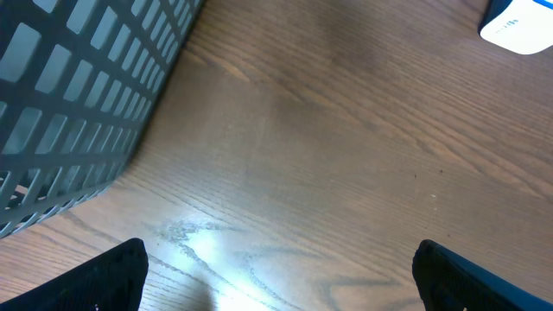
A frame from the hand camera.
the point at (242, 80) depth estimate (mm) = 366
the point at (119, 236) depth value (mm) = 350
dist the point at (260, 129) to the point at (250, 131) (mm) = 14
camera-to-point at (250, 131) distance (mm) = 366
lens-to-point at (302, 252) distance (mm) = 370
